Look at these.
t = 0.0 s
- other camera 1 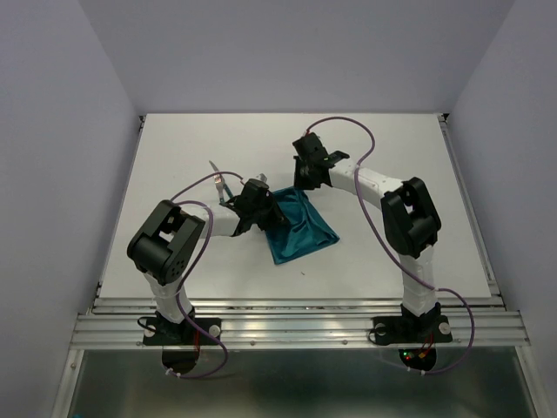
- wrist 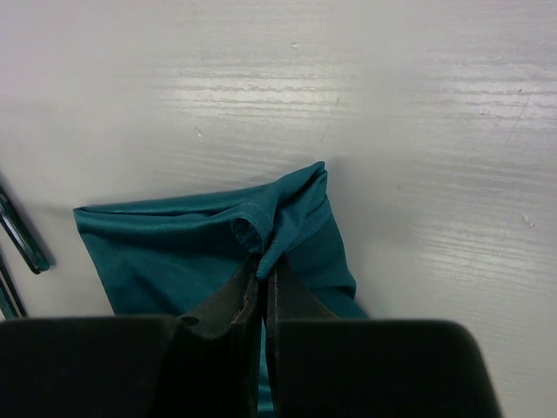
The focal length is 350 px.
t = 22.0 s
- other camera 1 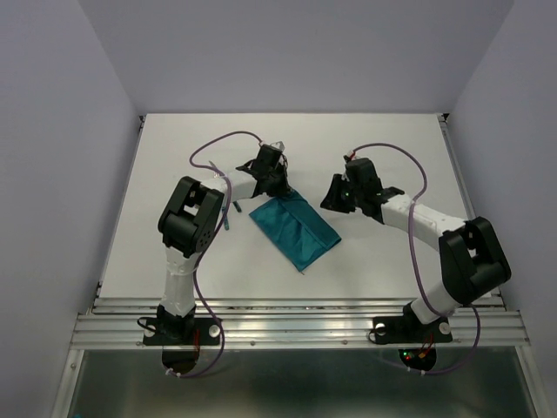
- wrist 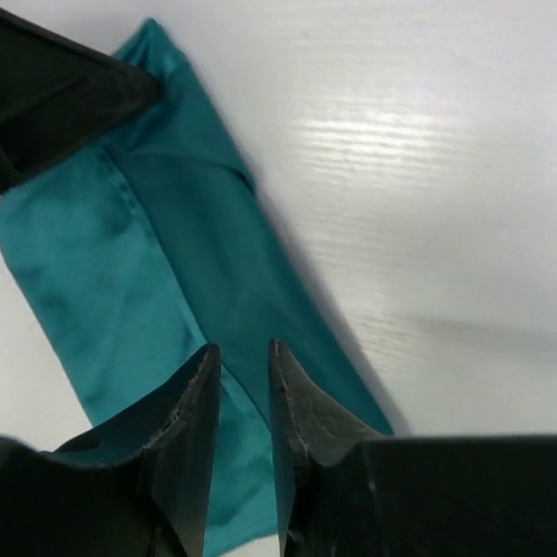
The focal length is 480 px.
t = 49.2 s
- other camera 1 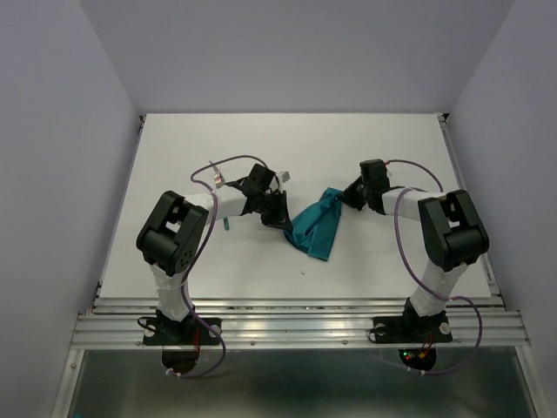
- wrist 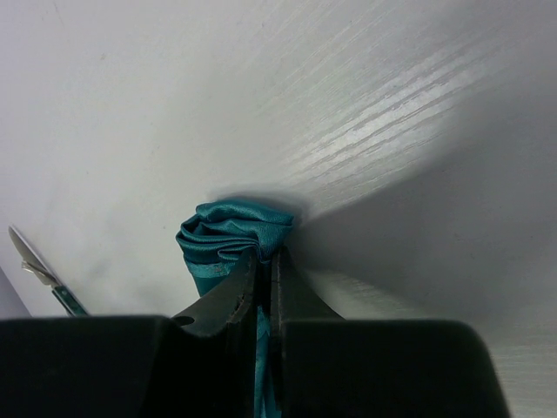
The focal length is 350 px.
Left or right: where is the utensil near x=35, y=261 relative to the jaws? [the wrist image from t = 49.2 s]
left
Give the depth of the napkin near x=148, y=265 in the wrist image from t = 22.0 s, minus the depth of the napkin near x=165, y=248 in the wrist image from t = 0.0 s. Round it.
5 centimeters
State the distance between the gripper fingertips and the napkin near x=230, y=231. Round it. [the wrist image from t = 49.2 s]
roughly 2 centimeters
